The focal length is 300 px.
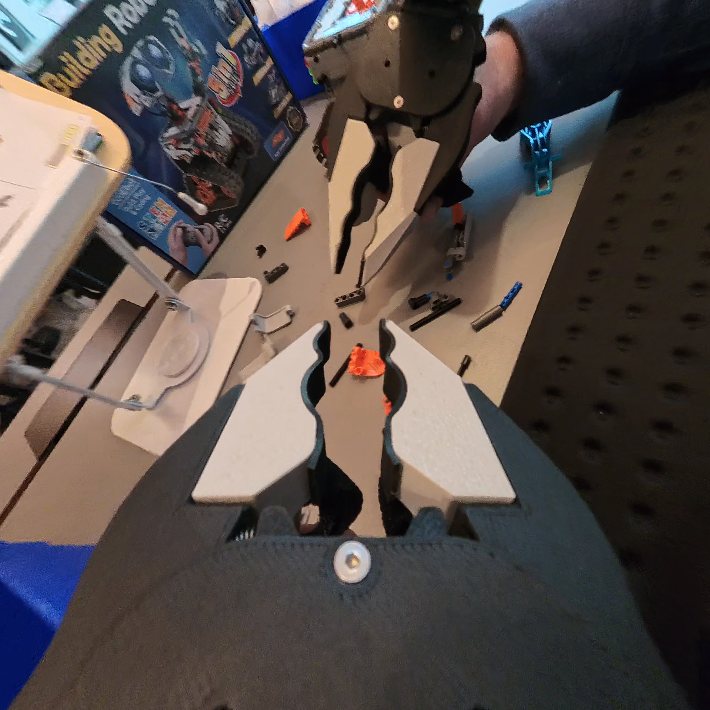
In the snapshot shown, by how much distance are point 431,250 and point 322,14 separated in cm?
28.7

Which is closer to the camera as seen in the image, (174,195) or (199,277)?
(174,195)

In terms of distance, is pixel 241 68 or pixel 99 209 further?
pixel 241 68

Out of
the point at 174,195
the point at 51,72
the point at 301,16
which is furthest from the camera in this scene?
the point at 301,16

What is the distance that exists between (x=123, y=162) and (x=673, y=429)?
1.467ft

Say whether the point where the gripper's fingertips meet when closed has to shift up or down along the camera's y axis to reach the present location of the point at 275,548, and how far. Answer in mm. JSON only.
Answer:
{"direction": "down", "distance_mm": 48}

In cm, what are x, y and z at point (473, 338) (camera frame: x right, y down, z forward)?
(9.1, -1.3, 23.0)

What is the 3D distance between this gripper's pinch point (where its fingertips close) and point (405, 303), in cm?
12.9

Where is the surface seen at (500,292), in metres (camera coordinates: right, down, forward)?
(0.115, -0.049, 0.235)

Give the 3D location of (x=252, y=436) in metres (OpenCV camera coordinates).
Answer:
(-0.026, 0.021, 0.076)

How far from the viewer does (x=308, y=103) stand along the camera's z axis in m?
0.52

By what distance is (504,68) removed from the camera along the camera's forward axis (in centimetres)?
20.7

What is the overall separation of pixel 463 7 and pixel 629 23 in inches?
4.85

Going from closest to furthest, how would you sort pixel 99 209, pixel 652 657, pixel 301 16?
pixel 652 657, pixel 99 209, pixel 301 16

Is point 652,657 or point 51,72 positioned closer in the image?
point 652,657

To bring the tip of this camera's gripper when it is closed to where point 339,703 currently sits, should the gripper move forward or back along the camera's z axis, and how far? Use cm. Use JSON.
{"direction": "back", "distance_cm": 11.5}

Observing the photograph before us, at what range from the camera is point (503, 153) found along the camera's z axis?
0.29 m

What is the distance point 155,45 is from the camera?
1.072 ft

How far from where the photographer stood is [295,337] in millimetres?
308

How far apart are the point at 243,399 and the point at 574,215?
265mm

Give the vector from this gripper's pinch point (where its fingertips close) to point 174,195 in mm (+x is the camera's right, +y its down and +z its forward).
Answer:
(-233, -191, 233)

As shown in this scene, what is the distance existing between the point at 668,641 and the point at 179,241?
539 millimetres

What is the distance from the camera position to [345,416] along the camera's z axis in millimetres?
248

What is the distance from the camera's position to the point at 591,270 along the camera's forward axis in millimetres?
194

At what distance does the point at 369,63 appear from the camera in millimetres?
187

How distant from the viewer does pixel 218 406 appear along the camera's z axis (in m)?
0.09

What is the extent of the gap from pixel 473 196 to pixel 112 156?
33.6 centimetres
